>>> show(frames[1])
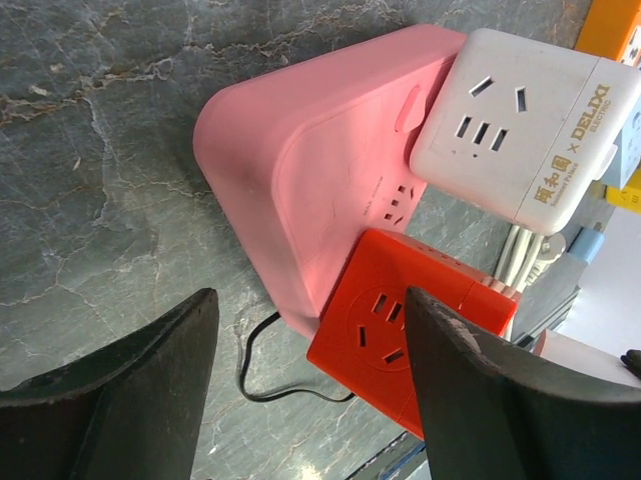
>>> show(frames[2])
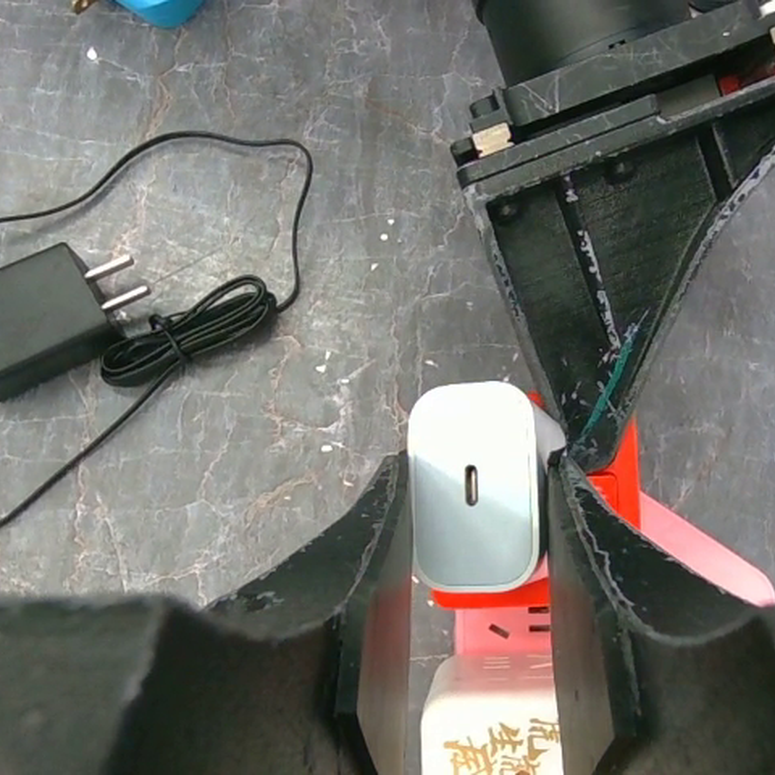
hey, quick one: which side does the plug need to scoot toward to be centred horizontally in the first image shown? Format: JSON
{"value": "left"}
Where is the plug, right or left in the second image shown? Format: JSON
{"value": "left"}
